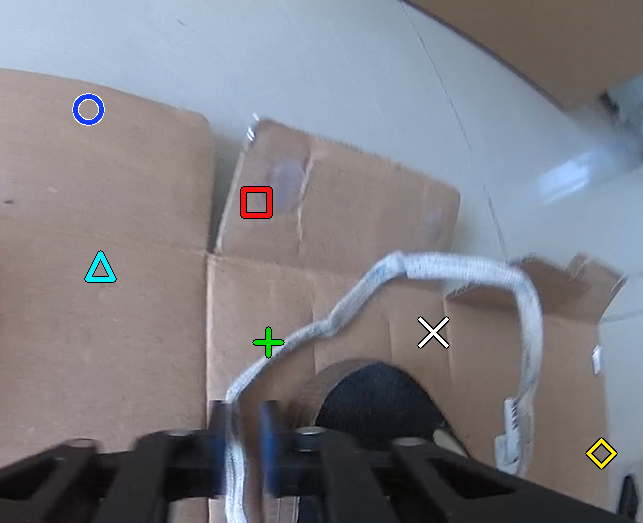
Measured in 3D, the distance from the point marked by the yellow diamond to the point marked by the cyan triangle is 46.8 centimeters.
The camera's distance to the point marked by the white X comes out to 25.3 centimeters.
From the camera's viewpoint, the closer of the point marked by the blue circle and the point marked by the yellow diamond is the point marked by the blue circle.
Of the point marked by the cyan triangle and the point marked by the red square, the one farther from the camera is the point marked by the red square.
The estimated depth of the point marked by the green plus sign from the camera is 18.7 centimeters.
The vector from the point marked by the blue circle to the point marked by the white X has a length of 21.0 centimeters.
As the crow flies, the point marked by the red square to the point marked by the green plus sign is 5.9 centimeters.
